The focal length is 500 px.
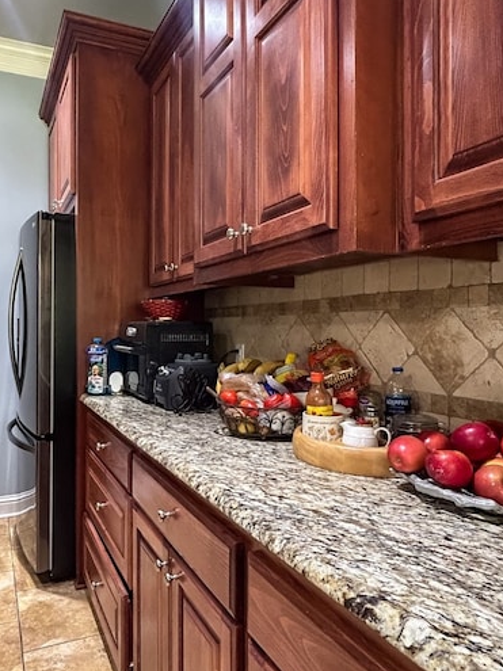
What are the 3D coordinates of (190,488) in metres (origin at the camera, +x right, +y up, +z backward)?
(-0.13, -0.31, -1.00)

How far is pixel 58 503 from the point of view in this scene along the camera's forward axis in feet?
7.15

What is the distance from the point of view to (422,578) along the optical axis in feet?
1.96

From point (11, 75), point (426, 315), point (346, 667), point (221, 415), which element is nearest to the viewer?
point (346, 667)

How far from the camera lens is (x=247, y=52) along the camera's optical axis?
1272 mm

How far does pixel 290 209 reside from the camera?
1.13 meters

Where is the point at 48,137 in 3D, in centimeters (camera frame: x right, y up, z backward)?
(-129, 125, -302)

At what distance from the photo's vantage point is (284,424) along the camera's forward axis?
130cm

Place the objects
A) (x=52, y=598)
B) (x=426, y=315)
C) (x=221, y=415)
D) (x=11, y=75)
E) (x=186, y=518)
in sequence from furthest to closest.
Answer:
(x=11, y=75)
(x=52, y=598)
(x=221, y=415)
(x=426, y=315)
(x=186, y=518)

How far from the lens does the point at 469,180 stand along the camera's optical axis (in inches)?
32.8

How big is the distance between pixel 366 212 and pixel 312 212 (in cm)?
13

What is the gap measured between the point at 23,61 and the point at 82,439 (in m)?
2.35

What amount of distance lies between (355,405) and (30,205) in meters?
2.54

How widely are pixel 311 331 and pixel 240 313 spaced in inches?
19.7

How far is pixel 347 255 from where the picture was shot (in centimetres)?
105

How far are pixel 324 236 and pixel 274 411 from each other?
0.48 metres

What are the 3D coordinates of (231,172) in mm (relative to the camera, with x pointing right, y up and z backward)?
(-62, 447, -1373)

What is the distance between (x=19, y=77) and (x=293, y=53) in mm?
2557

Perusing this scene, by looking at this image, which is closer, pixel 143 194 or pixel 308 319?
pixel 308 319

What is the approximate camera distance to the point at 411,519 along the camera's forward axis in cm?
79

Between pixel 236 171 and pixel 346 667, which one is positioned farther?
pixel 236 171

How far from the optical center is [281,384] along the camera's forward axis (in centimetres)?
147

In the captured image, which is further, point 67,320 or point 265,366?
point 67,320
